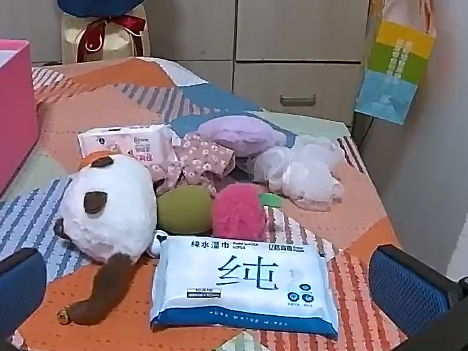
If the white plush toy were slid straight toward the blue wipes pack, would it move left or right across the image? Right
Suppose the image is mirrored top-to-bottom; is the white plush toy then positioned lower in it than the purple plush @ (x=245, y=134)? No
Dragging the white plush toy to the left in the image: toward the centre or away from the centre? Away from the centre
